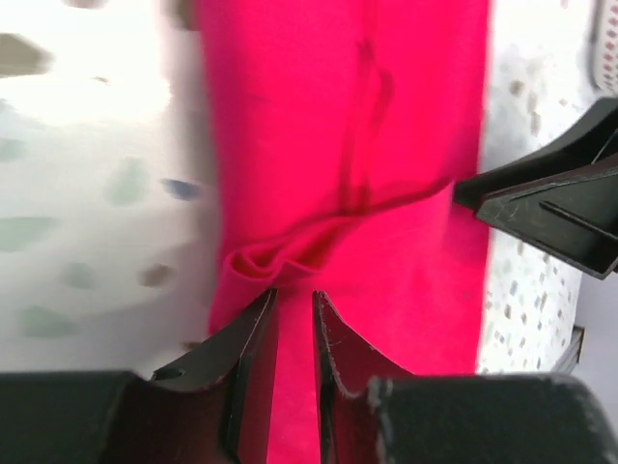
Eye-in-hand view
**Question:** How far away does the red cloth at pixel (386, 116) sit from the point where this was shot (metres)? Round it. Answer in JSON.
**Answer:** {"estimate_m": 0.19}

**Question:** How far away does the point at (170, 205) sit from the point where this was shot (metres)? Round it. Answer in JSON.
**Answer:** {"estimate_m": 0.13}

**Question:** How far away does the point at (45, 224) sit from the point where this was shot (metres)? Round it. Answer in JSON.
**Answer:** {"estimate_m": 0.11}

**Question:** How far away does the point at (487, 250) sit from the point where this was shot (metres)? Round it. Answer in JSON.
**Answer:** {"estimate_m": 0.28}

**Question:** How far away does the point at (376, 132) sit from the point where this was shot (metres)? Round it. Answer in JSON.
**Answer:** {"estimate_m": 0.19}

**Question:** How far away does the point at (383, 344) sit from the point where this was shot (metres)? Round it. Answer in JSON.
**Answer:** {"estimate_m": 0.22}

